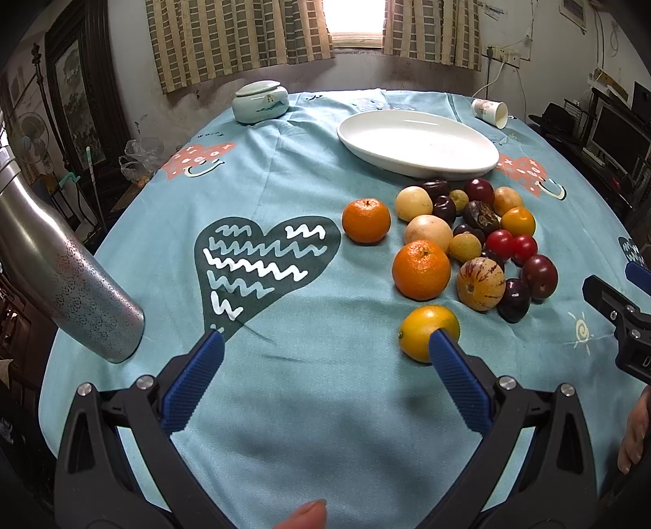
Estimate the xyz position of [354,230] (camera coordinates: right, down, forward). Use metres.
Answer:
(0.026, -0.024, 0.221)

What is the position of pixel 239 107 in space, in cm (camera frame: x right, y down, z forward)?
(-19.5, -34.3, 47.3)

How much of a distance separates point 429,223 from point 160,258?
27.9 cm

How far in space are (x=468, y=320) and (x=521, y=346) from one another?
0.052 metres

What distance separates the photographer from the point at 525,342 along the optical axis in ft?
0.470

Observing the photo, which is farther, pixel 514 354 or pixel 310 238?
pixel 310 238

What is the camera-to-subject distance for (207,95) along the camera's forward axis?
98.5 centimetres

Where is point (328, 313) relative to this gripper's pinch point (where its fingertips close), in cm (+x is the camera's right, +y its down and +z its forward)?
(0.3, 0.7, 5.3)

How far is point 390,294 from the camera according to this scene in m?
0.188

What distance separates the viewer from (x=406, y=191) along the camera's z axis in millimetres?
233

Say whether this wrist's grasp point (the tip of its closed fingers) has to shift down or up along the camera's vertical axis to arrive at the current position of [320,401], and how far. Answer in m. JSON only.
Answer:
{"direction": "down", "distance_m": 0.057}

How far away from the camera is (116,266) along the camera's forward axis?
234 millimetres

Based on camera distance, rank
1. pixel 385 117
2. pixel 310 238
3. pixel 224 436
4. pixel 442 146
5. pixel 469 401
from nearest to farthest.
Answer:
pixel 469 401
pixel 224 436
pixel 310 238
pixel 442 146
pixel 385 117

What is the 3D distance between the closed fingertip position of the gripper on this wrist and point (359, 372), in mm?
52

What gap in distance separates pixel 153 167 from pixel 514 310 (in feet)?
4.139

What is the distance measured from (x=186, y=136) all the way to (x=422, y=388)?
152.9 cm

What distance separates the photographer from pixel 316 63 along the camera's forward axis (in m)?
0.899

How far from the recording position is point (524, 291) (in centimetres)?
15.2

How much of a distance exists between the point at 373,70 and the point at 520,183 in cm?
98.4

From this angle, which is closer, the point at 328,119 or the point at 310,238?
the point at 310,238

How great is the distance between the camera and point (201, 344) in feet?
0.299

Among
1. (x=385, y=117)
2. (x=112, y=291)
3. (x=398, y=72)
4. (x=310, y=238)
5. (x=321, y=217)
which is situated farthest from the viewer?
(x=398, y=72)

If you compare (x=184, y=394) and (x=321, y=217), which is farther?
(x=321, y=217)

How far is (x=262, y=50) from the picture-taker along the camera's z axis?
74.4 centimetres

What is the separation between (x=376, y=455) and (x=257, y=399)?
0.279 ft

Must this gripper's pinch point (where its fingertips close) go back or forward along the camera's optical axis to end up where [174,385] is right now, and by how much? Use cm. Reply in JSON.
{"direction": "back", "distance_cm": 6.6}

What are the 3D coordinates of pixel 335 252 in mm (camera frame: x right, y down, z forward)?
(10, -5, 225)
